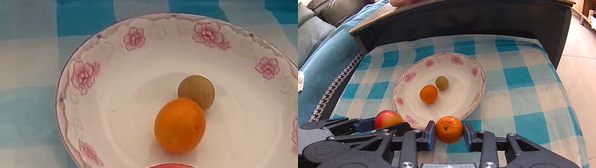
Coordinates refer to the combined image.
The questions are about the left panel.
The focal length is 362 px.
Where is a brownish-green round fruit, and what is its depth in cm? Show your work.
Pixel: (196, 91)
Edge pixels: (180, 82), (214, 98)
Span in the image = sqrt((214 - 180)**2 + (98 - 82)**2) = 38 px
Physical span ~ 2.6 cm
Depth = focal length * physical span / span in the image = 362 * 2.6 / 38 = 24.8 cm
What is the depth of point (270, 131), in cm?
25.8
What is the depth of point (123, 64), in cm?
27.3
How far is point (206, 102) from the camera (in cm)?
25.5
